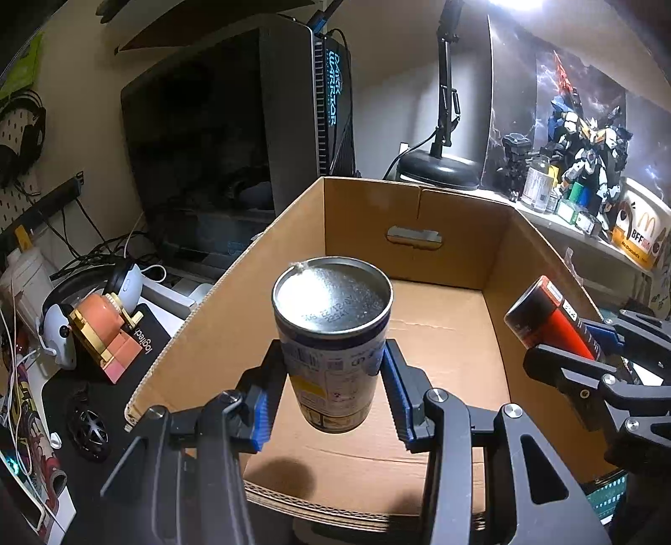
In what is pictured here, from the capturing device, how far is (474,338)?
0.300 meters

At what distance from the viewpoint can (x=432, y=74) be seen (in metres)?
0.378

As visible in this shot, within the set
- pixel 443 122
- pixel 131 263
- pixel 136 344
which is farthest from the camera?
pixel 443 122

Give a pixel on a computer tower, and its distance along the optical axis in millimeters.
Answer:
[235,125], 318 millimeters

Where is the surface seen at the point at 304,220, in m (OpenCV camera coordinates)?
(-0.033, -0.067, 0.278)

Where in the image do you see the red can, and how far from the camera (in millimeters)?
(549, 318), 92 millimeters

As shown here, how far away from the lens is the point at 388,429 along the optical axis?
8.46 inches

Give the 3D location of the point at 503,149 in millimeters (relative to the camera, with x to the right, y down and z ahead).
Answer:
(280, -218, 322)

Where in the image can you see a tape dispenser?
(105, 339)

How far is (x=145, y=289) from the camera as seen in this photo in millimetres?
385

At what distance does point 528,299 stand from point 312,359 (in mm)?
104

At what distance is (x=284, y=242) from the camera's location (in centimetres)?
23.2

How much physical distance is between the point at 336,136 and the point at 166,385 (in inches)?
15.32

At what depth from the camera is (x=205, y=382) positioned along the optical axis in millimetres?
129

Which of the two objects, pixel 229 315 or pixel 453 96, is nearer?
pixel 229 315

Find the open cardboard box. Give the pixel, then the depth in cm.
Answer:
(420, 197), 31.8 cm

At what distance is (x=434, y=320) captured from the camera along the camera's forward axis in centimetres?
33.0

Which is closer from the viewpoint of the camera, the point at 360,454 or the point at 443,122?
the point at 360,454

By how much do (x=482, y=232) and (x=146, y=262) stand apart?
759mm

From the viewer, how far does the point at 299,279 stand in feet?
0.320

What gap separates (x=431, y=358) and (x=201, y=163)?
46.9cm
